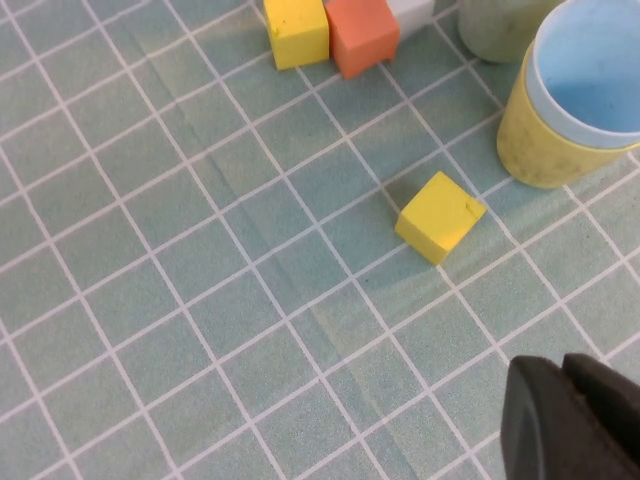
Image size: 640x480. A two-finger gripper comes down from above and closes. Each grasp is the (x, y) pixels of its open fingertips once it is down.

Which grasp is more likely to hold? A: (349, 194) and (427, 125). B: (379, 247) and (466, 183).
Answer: B

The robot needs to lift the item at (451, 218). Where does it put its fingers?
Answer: [[398, 196], [473, 256]]

